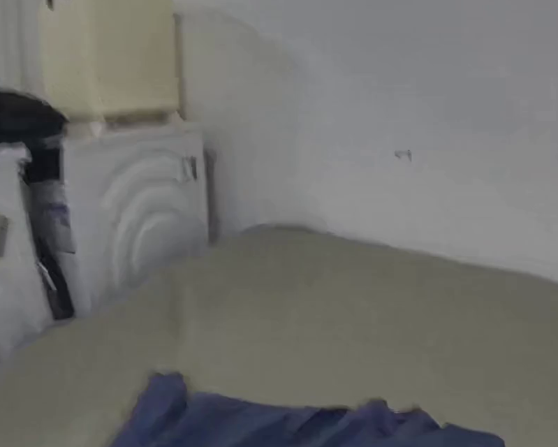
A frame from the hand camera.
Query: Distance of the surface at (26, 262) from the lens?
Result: 672 mm.
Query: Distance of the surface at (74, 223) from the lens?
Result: 781 mm.
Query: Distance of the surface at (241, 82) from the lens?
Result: 1289 mm.
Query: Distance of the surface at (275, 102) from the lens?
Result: 1261 mm.
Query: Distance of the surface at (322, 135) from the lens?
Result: 1226 mm.
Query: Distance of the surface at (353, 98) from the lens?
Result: 1165 mm.
